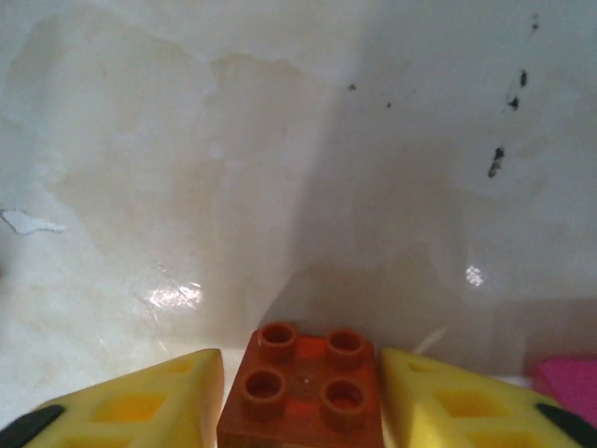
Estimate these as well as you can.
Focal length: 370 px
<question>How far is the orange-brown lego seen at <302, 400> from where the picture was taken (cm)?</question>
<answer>About 7.6 cm.</answer>
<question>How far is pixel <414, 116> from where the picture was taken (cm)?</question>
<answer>About 7.3 cm.</answer>
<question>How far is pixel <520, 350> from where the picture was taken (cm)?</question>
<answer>About 9.0 cm.</answer>
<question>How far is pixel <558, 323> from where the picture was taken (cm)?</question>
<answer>About 8.6 cm.</answer>
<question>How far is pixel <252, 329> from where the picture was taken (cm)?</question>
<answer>About 9.8 cm.</answer>
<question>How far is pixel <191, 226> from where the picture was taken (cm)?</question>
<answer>About 8.8 cm.</answer>
